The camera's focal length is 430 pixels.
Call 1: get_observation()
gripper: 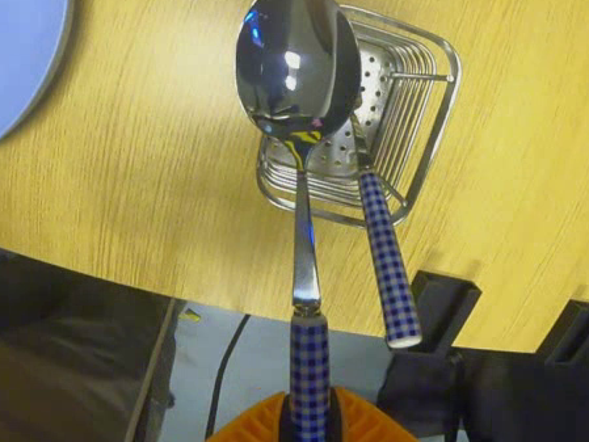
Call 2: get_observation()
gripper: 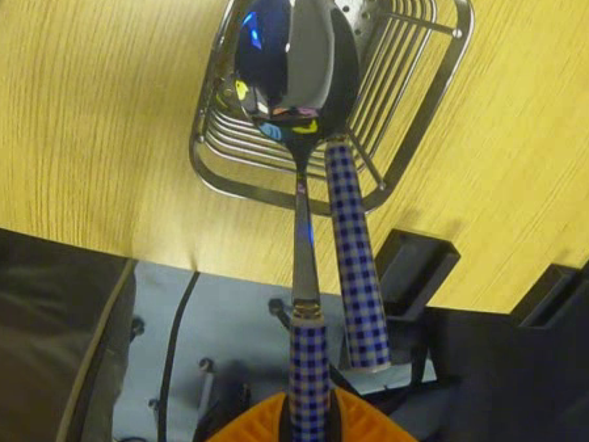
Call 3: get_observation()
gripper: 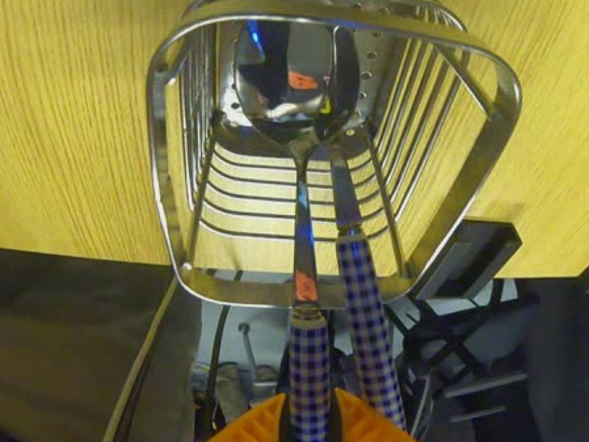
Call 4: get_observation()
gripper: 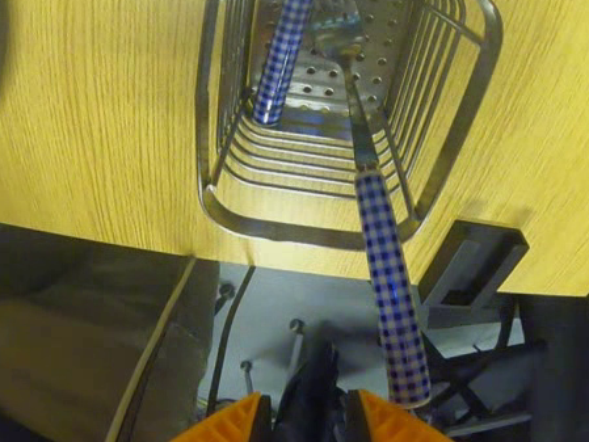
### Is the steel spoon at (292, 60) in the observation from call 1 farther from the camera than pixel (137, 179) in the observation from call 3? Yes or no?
No.

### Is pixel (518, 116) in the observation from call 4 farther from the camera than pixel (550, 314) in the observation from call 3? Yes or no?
No.

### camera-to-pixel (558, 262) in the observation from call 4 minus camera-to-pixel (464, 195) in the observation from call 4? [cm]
4cm.

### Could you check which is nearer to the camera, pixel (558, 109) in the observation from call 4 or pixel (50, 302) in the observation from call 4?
Pixel (558, 109) in the observation from call 4.

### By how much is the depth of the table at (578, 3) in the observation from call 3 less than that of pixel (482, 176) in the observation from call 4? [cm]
11cm.

